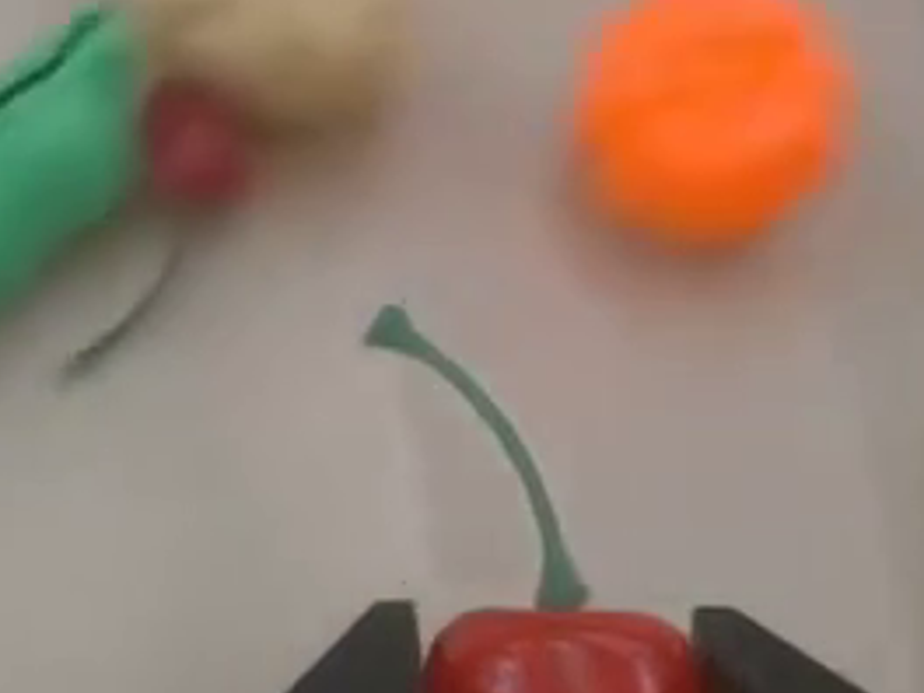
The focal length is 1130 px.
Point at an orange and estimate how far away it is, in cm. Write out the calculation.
Position in the image: (715, 89)
Edges: (603, 197), (818, 18)
Size in pixels = √((818 - 603)² + (197 - 18)²) = 280 px
True size ≈ 5.2 cm
Distance from the camera = focal length · true size / size in pixels = 1130 · 5.2 / 280 = 21.0 cm
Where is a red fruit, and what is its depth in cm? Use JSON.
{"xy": [568, 691], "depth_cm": 9.0}
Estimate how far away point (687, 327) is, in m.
0.237
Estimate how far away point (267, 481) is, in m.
0.221
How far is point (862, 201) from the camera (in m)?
0.248
